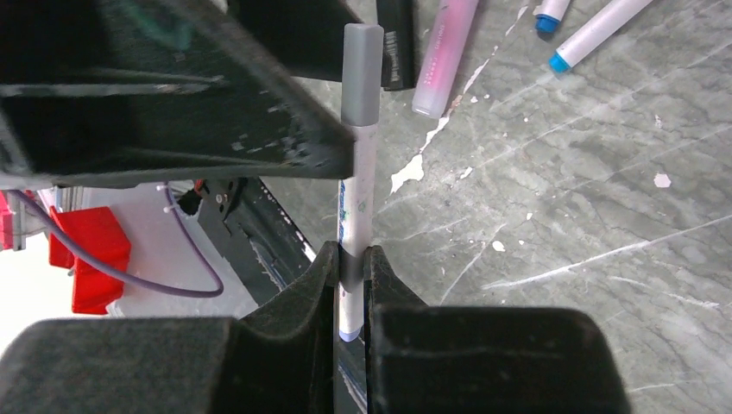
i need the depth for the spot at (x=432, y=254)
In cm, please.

About 27.7 cm from the camera.

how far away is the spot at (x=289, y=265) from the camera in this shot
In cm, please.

Roughly 37.7 cm from the viewpoint.

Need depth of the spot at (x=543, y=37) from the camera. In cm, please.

21.1 cm or so.

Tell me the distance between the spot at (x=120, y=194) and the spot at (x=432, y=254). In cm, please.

Around 57.5 cm.

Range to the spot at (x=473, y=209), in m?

The camera is 0.252 m from the spot at (x=473, y=209).

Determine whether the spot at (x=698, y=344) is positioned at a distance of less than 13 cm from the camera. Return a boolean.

False

